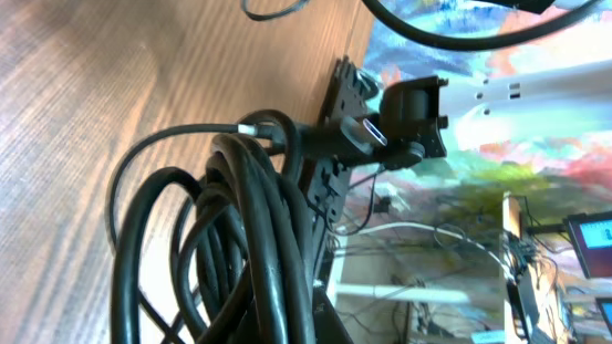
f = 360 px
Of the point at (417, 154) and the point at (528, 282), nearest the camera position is the point at (417, 154).
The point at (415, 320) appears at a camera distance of 2313 millimetres.
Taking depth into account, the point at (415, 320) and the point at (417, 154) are 2248 millimetres apart.
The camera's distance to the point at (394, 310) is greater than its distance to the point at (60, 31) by 2003 millimetres.
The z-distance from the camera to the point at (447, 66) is 1027 millimetres.
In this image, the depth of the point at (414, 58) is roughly 1032 millimetres.
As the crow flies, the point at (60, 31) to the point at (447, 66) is 981 millimetres.
